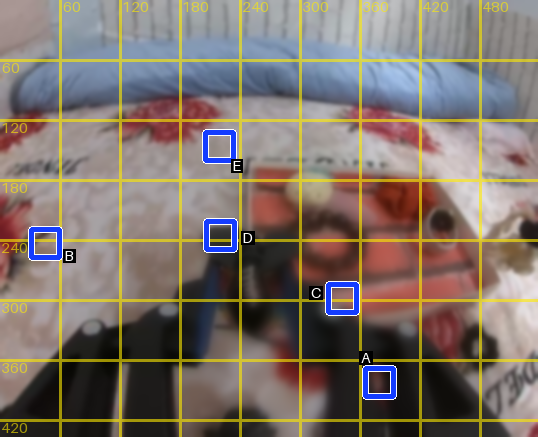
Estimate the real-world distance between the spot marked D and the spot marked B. 0.293m
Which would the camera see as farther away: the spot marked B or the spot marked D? the spot marked B
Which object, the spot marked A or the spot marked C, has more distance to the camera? the spot marked C
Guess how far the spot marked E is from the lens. 0.450m
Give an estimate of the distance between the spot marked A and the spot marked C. 0.109m
